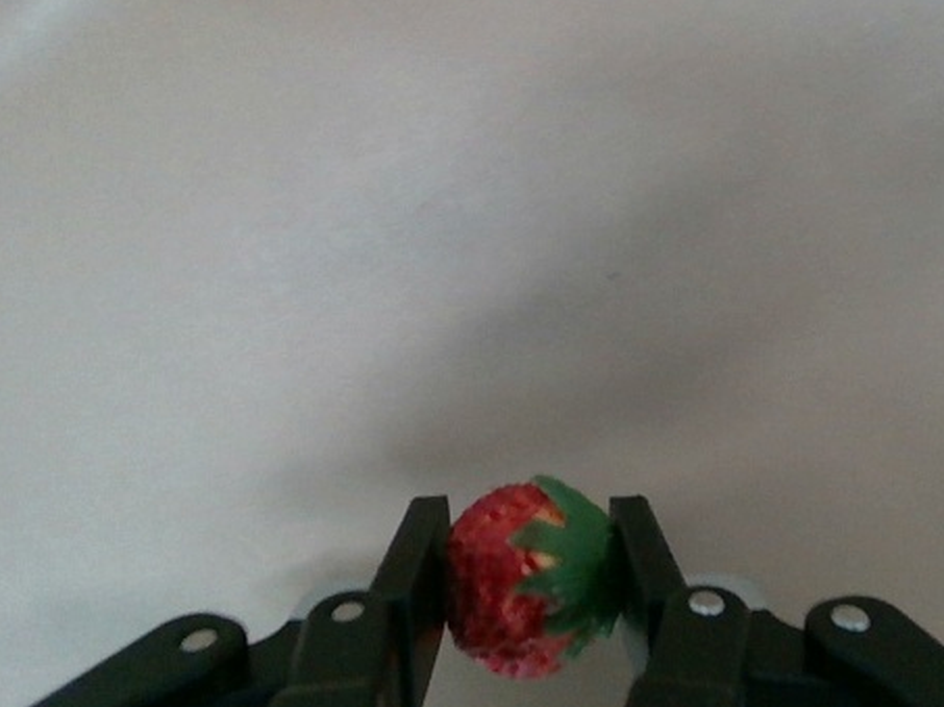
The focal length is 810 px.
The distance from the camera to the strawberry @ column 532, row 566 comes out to 13.1 cm.
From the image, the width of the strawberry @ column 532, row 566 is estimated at 2.9 cm.
